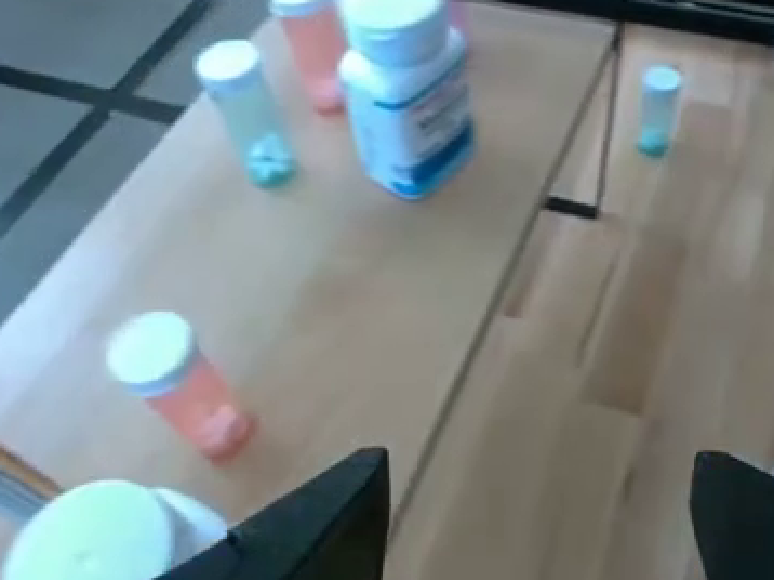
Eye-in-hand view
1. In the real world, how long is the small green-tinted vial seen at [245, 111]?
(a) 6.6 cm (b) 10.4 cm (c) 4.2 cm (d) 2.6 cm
a
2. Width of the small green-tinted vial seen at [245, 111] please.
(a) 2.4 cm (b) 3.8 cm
a
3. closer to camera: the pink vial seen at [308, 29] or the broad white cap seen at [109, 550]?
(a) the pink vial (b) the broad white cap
b
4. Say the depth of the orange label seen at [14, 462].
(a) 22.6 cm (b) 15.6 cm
a
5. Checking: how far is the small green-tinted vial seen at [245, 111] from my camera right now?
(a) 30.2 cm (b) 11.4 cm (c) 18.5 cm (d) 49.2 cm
a
